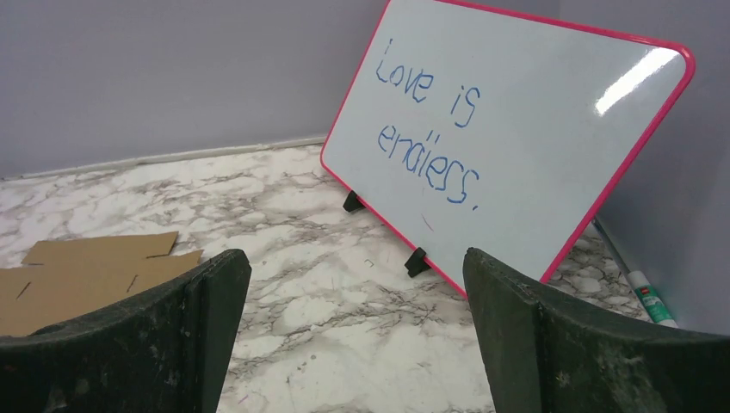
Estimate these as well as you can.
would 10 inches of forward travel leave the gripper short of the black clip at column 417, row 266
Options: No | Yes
No
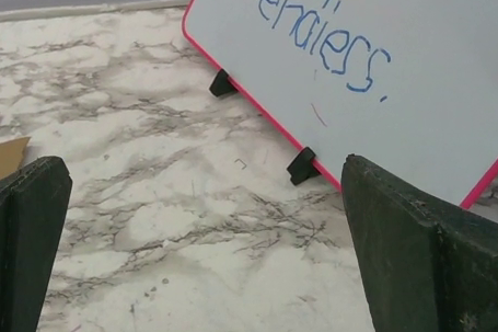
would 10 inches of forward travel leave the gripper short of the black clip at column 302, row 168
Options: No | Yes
No
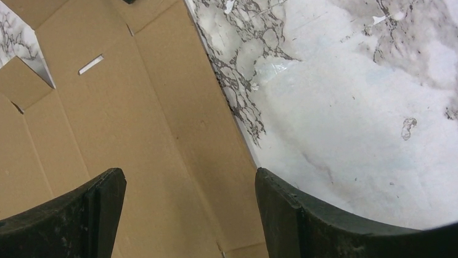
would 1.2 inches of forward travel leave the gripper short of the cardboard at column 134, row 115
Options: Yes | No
Yes
